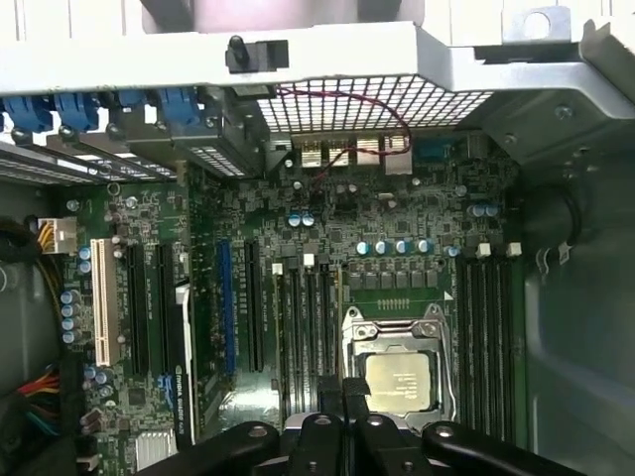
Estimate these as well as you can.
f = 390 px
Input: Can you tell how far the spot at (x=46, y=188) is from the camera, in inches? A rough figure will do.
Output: 10 in
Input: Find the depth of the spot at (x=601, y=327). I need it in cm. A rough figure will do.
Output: 20 cm
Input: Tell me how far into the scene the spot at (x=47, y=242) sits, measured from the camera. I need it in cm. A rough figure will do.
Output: 25 cm
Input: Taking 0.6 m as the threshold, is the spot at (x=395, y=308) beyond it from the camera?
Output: no
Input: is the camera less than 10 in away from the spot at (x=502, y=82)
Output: yes
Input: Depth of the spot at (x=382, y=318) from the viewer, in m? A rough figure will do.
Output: 0.27 m
